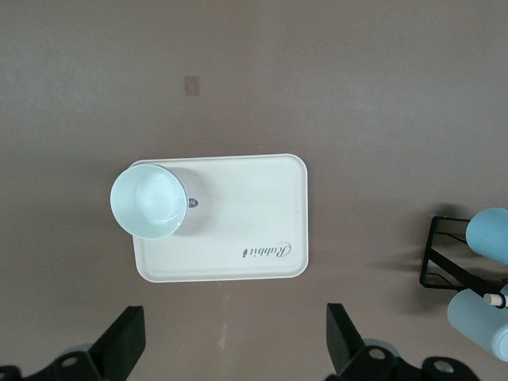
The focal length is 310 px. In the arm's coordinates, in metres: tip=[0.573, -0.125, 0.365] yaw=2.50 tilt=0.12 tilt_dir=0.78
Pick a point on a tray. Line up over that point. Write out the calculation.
Tray: pixel (237, 215)
Spot straight below the gripper: (254, 185)
Offset right in the picture ≈ -0.030 m
Offset up in the picture ≈ -0.052 m
Picture right, in the arm's axes = (cos(yaw), sin(yaw)) = (cos(2.50), sin(2.50)) = (-0.801, 0.598)
Picture up, in the arm's axes = (-sin(yaw), cos(yaw)) = (-0.598, -0.801)
Move = offset right × picture right + offset up × picture up = -0.030 × (-0.801, 0.598) + (-0.052) × (-0.598, -0.801) = (0.055, 0.024) m
Target = tip + move = (0.573, -0.125) + (0.055, 0.024) = (0.628, -0.101) m
Length of the move = √(0.055² + 0.024²) = 0.060 m
Already lined up (within 0.02 m)? 0.060 ≥ 0.02, so no
